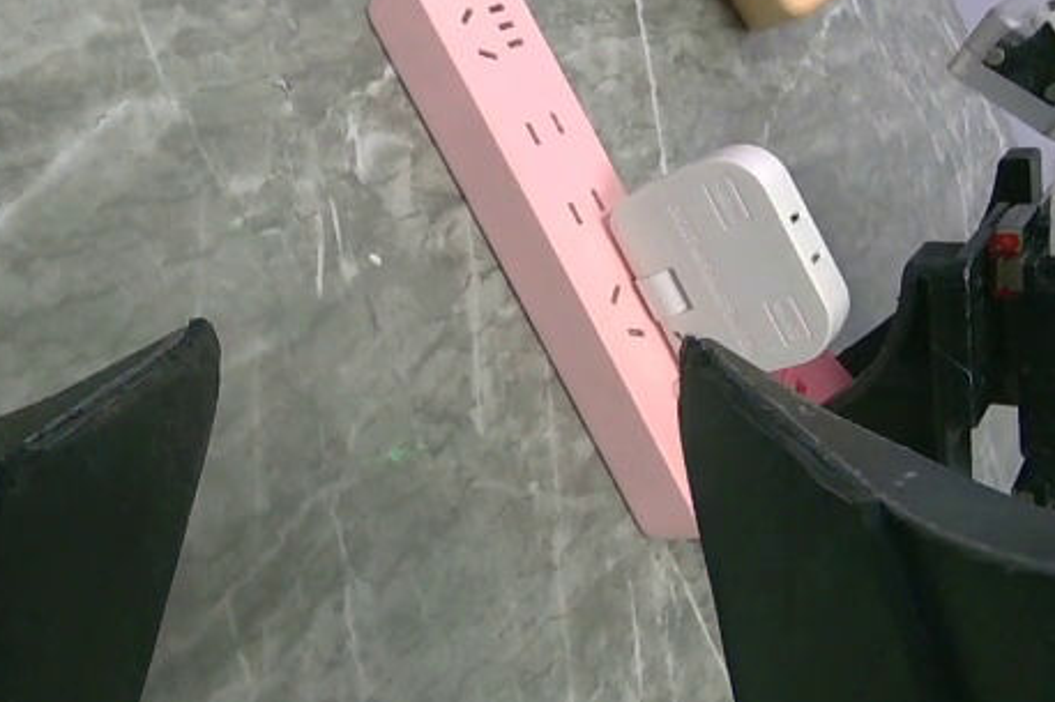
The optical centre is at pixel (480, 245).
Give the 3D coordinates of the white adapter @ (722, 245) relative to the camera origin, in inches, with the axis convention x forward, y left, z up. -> (10.2, -2.7, 0.0)
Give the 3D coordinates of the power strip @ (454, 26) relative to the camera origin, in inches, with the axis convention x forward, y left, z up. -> (10.8, 0.3, 2.6)
